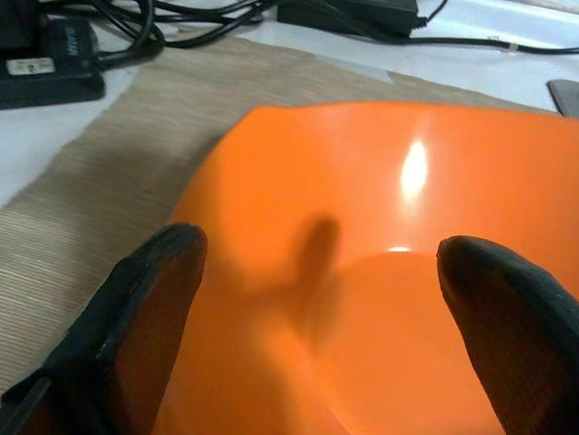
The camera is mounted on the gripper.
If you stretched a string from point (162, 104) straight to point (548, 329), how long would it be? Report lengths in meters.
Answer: About 0.259 m, straight-line.
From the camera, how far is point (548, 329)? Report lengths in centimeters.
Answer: 6.2 cm from the camera.
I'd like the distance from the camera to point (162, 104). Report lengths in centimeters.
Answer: 26.2 cm from the camera.
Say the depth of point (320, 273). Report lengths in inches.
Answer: It's 6.5 in away.
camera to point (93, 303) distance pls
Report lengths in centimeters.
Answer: 6.5 cm from the camera.
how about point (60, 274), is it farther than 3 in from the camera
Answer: Yep
